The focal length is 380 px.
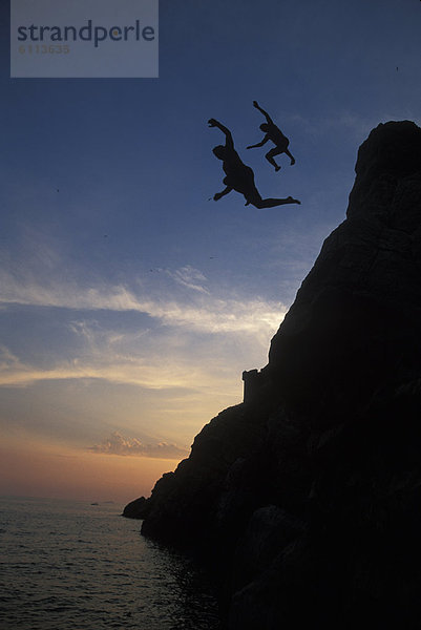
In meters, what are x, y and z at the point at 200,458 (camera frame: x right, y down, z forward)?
(-1.10, 15.08, 39.81)

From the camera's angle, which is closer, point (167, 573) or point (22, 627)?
point (22, 627)

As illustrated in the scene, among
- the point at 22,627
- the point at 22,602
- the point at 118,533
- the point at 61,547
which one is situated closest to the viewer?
the point at 22,627

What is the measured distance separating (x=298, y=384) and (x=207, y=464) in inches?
1026

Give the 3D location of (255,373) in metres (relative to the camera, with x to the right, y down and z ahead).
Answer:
(5.16, 6.66, 43.25)

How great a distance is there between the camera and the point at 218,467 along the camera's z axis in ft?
124

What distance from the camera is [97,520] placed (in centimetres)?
7994

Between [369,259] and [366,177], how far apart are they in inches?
271

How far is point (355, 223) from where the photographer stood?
15.6 m

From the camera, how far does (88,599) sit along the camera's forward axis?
17.5 meters

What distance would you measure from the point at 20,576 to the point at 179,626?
11.8 meters

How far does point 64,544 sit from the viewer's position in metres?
36.9

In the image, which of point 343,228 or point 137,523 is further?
point 137,523

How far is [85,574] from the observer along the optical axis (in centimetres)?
2286

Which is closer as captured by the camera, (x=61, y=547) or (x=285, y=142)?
(x=285, y=142)

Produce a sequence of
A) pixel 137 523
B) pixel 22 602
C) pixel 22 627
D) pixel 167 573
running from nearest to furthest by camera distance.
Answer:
pixel 22 627 → pixel 22 602 → pixel 167 573 → pixel 137 523

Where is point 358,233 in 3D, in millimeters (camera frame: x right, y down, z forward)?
(5976, -3285, 15273)

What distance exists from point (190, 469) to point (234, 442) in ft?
19.7

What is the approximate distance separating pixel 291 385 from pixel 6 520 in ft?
217

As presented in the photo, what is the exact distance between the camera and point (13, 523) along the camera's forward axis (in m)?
56.8

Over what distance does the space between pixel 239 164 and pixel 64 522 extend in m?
74.7

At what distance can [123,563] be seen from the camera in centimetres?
2750

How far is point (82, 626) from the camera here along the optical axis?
1362 cm
